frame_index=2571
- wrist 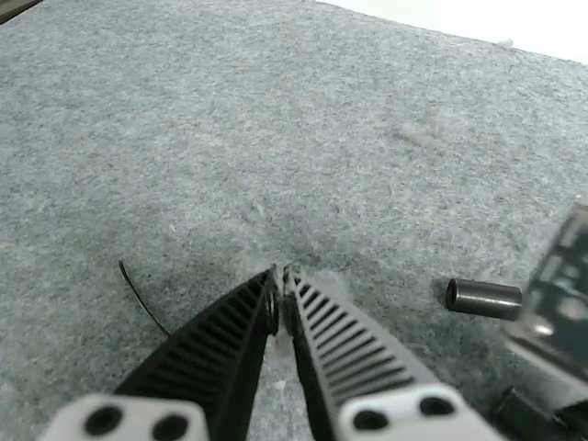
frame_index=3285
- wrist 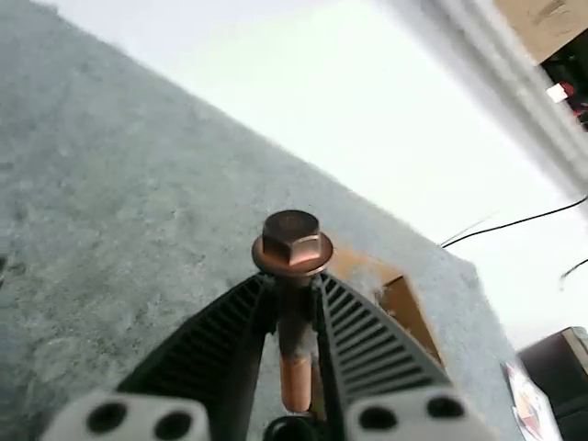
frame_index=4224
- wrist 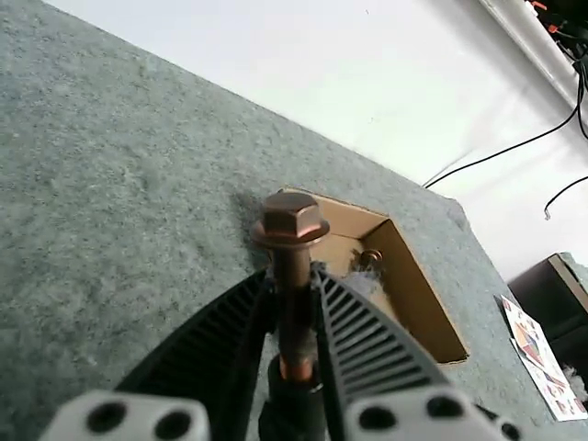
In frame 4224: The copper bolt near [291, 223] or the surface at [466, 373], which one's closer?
the copper bolt near [291, 223]

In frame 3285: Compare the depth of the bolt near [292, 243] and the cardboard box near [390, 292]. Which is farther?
The cardboard box, it's more distant.

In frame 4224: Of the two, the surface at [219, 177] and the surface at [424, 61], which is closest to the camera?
The surface at [219, 177].

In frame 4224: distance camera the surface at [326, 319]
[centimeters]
I'd say 10.0 cm.

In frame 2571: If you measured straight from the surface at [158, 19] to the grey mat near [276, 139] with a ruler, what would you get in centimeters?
It comes to 21.6 cm.

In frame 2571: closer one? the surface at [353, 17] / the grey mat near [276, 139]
The grey mat near [276, 139] sits closer.

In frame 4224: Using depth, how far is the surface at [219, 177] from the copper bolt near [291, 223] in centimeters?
Approximately 26.5 cm.

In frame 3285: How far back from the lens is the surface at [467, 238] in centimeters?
76.1 cm from the camera.

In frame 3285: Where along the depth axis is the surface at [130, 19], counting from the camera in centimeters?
39.9 cm or so.

